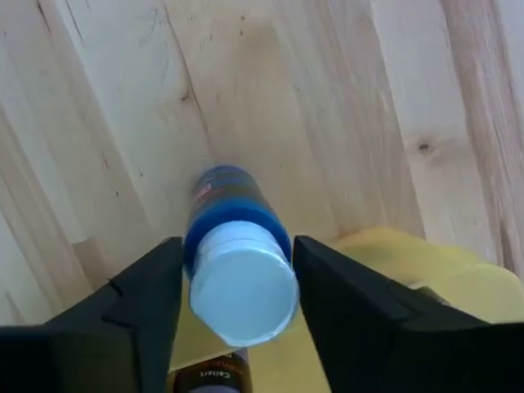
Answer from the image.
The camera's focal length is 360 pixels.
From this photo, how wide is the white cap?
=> 2.5 centimeters.
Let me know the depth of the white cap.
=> 8.5 centimeters.
